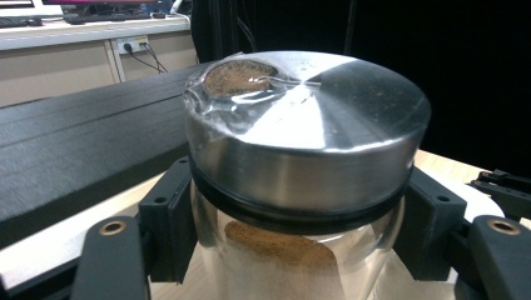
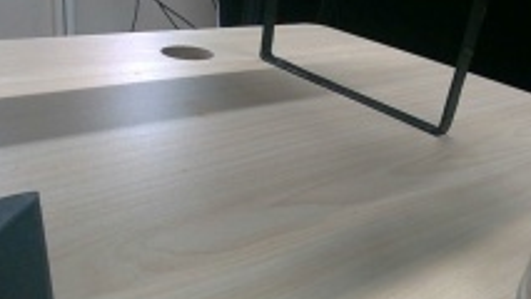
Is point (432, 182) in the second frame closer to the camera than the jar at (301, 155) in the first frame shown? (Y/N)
N.

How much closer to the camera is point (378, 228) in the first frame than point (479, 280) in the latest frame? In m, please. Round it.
0.19 metres.

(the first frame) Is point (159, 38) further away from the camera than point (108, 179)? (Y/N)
Y.

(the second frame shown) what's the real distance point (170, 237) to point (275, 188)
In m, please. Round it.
~0.08 metres.

